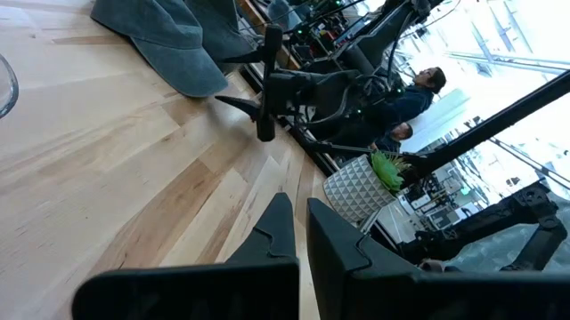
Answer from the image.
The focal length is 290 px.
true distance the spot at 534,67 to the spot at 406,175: 471.2 cm.
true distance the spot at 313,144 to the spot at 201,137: 41.7 cm.
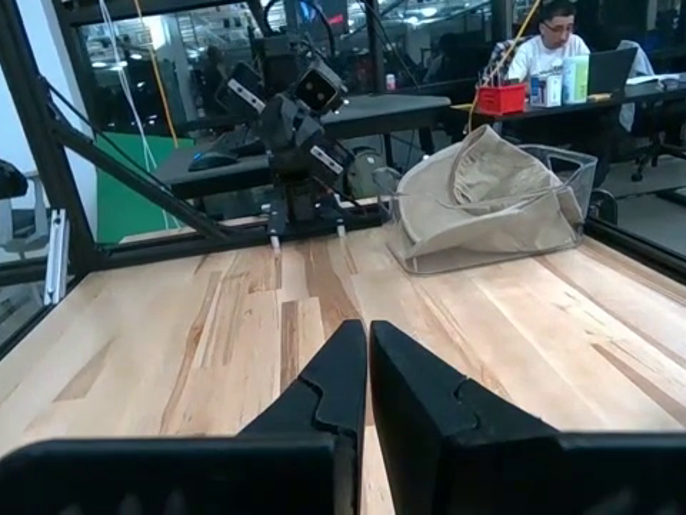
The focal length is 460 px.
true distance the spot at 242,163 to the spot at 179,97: 275.2 cm.
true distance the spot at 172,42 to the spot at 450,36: 208.0 cm.
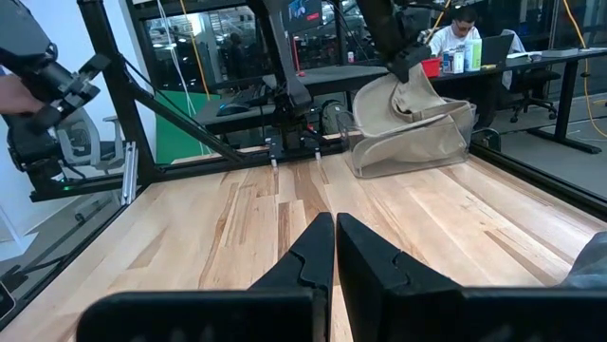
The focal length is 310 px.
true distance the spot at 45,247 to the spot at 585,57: 481.6 cm.
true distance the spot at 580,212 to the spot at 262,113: 89.8 cm.
